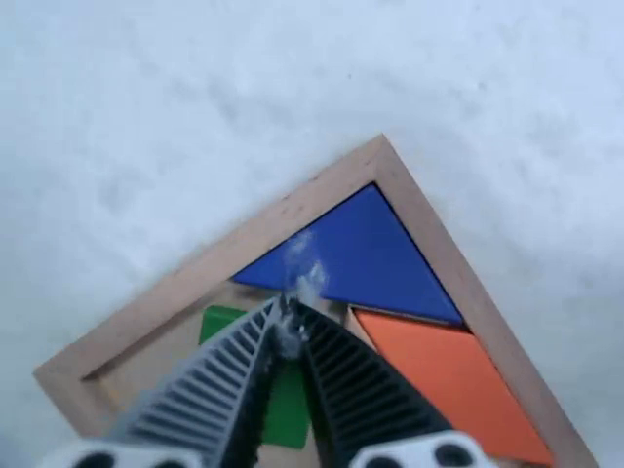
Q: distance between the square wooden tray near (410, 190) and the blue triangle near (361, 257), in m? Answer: Around 0.023 m
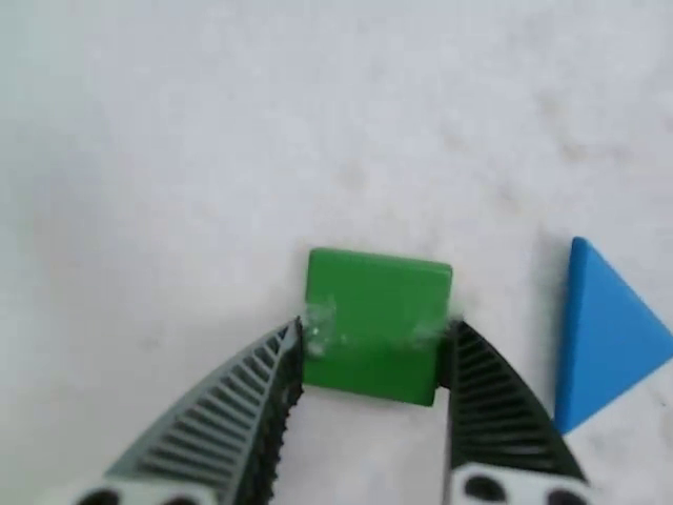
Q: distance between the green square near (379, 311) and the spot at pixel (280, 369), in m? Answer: Around 0.027 m
